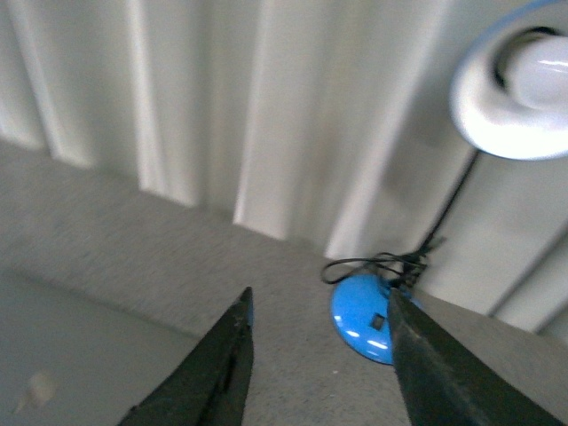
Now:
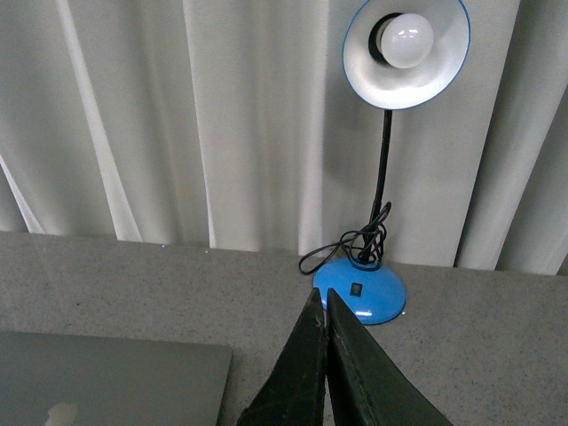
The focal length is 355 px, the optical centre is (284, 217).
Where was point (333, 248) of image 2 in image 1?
[364, 262]
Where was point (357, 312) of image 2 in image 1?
[370, 345]
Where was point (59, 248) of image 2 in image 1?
[80, 183]
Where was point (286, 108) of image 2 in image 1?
[357, 99]
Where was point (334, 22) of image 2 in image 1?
[452, 14]
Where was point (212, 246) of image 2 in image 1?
[236, 222]
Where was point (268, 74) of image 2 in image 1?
[348, 55]
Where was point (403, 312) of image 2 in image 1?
hidden
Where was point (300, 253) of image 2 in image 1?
[327, 256]
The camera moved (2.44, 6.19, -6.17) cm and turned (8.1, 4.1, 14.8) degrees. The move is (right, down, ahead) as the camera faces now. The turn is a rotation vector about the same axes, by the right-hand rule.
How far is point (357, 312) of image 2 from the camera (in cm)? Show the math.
Match in image 1: (370, 345)
Lens distortion: small
Without the rotation = (370, 345) rotated by (-8.1, -4.1, -14.8) degrees = (385, 377)
Parallax in y = 377 - 312 = 65 px
Pixels from centre = 377 - 217 = 160 px
Depth = (focal length * move down - pixels from centre * move ahead) / parallax = (355 * 6.19 - 160 * (-6.17)) / 65 = (2197.45 - (-987.2)) / 65 = 3184.65 / 65 = 49.0 cm
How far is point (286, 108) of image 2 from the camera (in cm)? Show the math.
Match in image 1: (357, 99)
Lens distortion: small
Without the rotation = (357, 99) rotated by (-8.1, -4.1, -14.8) degrees = (304, 142)
Parallax in y = 142 - 108 = 34 px
Pixels from centre = 142 - 217 = -75 px
Depth = (focal length * move down - pixels from centre * move ahead) / parallax = (355 * 6.19 - (-75) * (-6.17)) / 34 = (2197.45 - 462.75) / 34 = 1734.7 / 34 = 51.0 cm
